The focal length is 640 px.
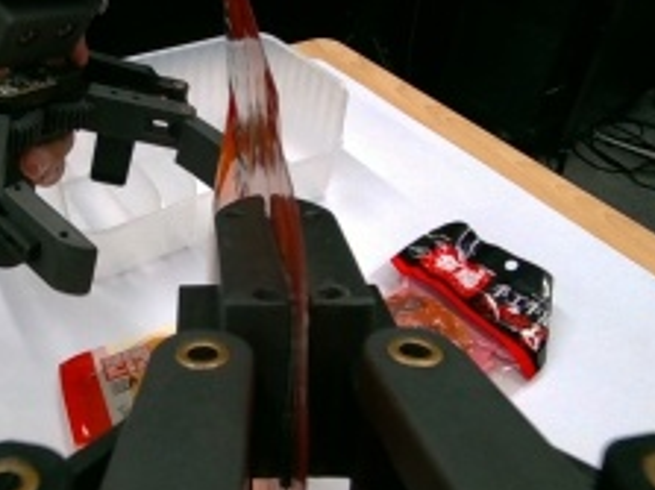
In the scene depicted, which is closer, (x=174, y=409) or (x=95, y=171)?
(x=174, y=409)

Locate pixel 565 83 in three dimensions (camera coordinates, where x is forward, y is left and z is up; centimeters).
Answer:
(178.3, -61.5, 42.9)

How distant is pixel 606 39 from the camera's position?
163.9 cm

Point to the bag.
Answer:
(251, 145)

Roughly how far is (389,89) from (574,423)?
0.428 metres

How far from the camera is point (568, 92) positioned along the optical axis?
1785 mm

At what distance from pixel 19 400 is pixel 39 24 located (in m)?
0.224

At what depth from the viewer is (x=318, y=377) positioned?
0.081m

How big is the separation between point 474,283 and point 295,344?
1.252ft

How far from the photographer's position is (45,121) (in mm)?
252

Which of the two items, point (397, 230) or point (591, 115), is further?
point (591, 115)

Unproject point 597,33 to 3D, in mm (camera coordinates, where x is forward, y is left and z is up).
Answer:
(1640, -642, 514)

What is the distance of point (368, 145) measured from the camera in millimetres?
599

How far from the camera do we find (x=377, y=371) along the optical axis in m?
0.071

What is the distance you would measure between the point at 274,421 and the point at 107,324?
34.5 centimetres

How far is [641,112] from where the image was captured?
7.395 ft

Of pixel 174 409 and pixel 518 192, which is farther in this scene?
pixel 518 192

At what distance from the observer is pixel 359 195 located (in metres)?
0.539
